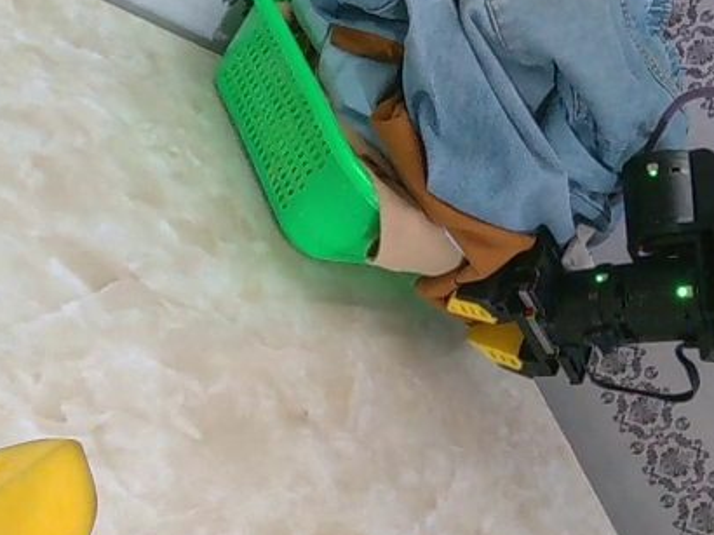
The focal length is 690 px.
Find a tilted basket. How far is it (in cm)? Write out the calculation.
Pixel: (298, 138)
Opposite edges: (249, 11), (340, 261)
Size in pixels = √((340 - 249)² + (261 - 11)²) = 266 px
True size ≈ 20.2 cm
Distance from the camera = focal length × true size / size in pixels = 690 × 20.2 / 266 = 52.4 cm
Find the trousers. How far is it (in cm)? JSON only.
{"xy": [558, 33], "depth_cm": 44.3}
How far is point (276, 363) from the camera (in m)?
0.422
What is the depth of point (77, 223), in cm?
36.2
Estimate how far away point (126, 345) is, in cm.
34.0
